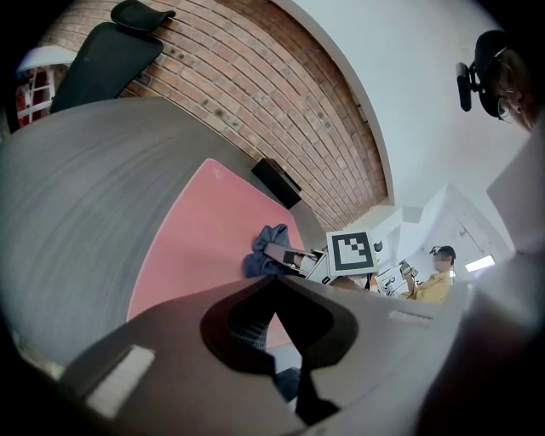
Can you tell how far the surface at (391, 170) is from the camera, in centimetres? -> Somewhere near 72.9 centimetres.
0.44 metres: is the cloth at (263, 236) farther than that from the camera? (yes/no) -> no
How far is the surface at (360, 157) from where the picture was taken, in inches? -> Its depth is about 30.9 inches.
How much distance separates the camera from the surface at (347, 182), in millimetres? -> Around 924 millimetres.
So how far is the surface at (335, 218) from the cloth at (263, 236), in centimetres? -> Around 114.6 centimetres.
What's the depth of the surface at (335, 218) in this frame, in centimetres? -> Looks like 120.9 centimetres.
